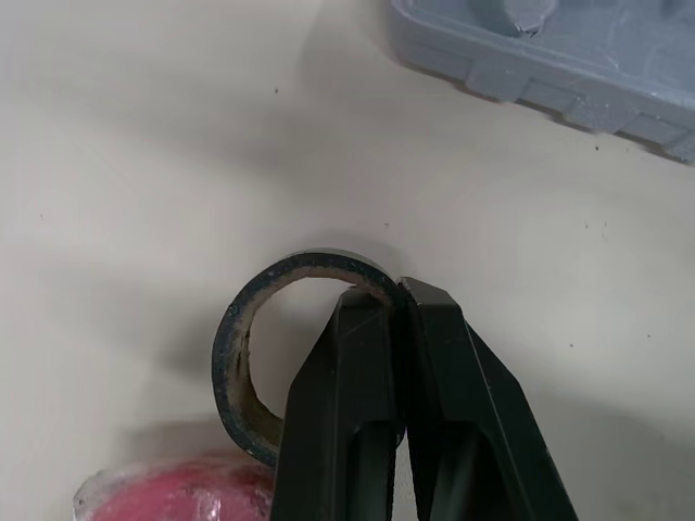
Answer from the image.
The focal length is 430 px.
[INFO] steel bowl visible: False
[INFO] distance from the surface at (x=117, y=279) to the surface at (x=636, y=436): 13.0 centimetres
[INFO] the tape roll depth estimate: 8.8 centimetres
